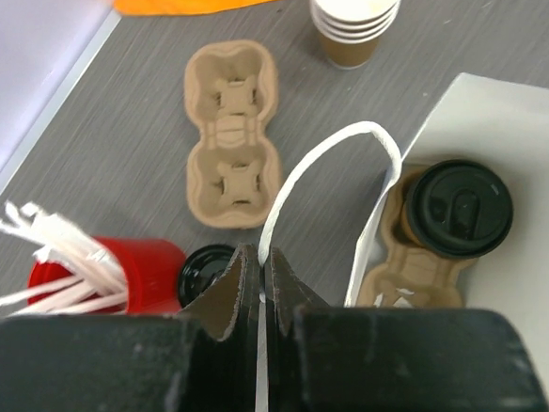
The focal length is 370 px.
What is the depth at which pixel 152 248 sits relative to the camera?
40.4 centimetres

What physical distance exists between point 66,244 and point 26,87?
319 mm

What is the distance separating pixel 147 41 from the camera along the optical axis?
0.511 meters

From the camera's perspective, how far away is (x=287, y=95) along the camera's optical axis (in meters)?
0.474

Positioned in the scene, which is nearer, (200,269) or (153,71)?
(200,269)

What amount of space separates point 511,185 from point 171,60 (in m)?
0.431

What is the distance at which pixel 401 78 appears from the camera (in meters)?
0.456

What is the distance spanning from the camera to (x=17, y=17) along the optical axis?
1.446 ft

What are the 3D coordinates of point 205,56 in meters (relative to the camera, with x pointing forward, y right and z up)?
(0.428, -0.081, 0.174)

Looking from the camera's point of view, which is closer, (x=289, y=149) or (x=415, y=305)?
(x=415, y=305)

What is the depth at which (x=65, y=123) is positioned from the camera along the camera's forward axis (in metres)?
0.516

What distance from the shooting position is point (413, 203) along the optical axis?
0.330 meters

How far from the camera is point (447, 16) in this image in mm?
455

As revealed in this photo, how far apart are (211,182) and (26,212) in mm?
192

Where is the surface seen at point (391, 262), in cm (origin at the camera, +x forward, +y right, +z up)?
(39.7, 12.5, -6.1)

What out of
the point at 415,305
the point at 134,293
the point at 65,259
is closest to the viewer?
the point at 65,259

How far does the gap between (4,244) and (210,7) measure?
1.436ft

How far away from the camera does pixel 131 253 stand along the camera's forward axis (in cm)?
34.9

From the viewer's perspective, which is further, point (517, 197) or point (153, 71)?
point (153, 71)

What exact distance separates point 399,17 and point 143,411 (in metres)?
0.530

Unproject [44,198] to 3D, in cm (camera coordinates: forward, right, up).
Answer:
(50.9, -32.3, 1.1)

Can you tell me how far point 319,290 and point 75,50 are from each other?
47.8cm

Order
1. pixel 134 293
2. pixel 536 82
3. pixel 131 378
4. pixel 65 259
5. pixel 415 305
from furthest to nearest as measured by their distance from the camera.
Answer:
pixel 536 82
pixel 415 305
pixel 134 293
pixel 65 259
pixel 131 378
